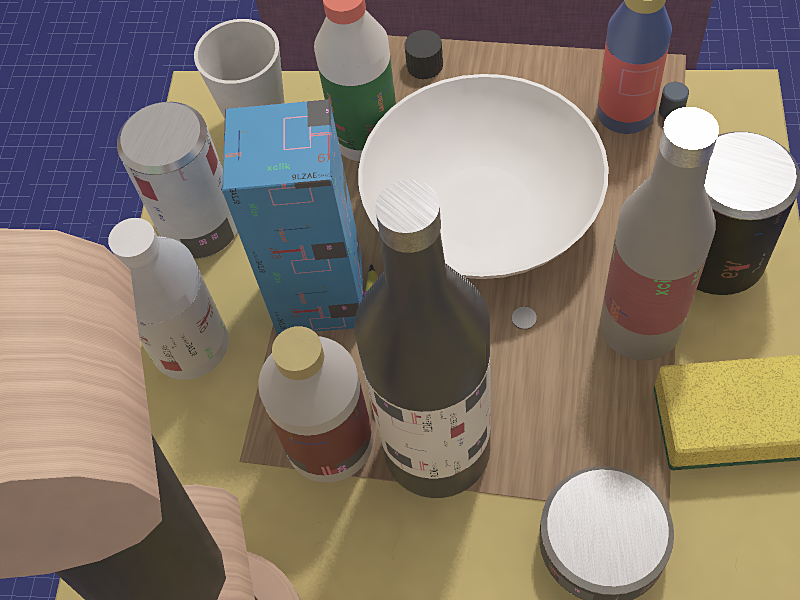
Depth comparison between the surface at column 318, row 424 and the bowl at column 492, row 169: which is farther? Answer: bowl at column 492, row 169
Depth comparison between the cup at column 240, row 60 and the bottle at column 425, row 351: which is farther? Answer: cup
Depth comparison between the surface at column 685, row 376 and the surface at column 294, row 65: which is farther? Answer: surface at column 294, row 65
